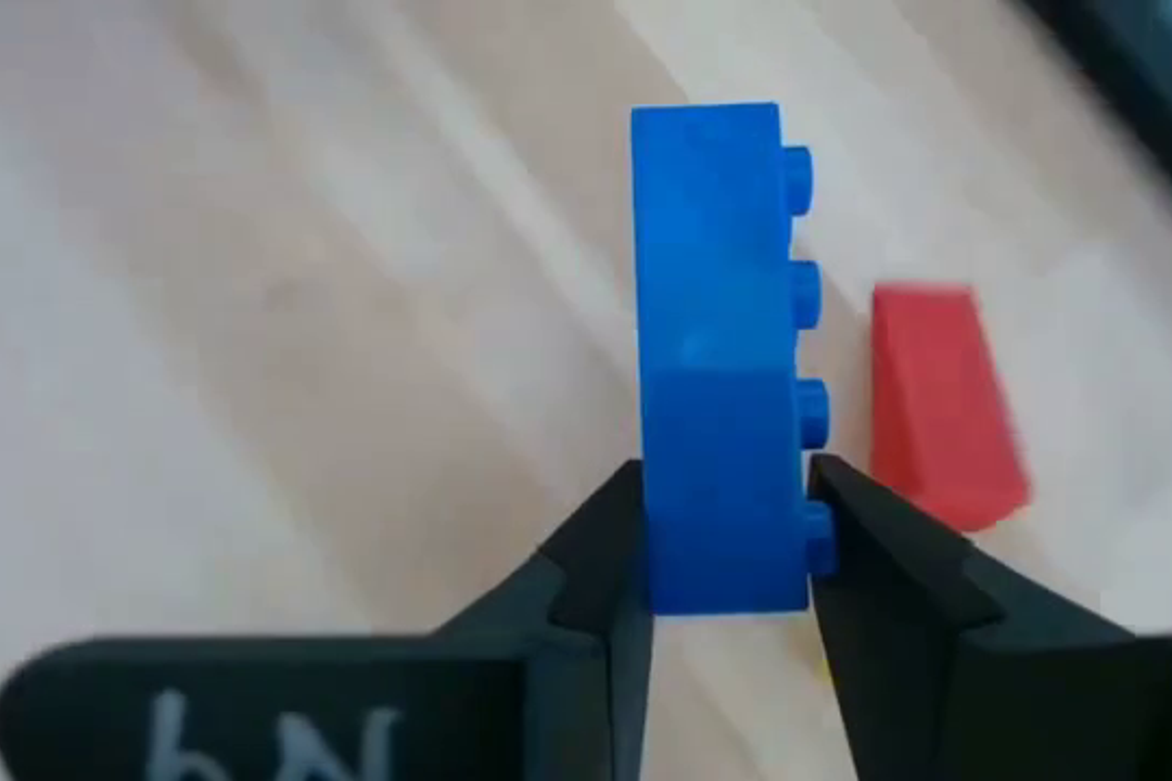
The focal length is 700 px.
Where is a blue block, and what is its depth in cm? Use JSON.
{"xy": [719, 359], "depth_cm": 9.0}
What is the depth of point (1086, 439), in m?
0.19
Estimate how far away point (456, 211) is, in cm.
16.9
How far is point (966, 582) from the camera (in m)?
0.07
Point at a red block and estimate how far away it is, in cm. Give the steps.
Position in the image: (947, 408)
Opposite edges: (871, 407), (1008, 407)
Size in pixels = 1008 − 871 = 137 px
True size ≈ 3.2 cm
Distance = focal length × true size ÷ size in pixels = 700 × 3.2 ÷ 137 = 16.4 cm
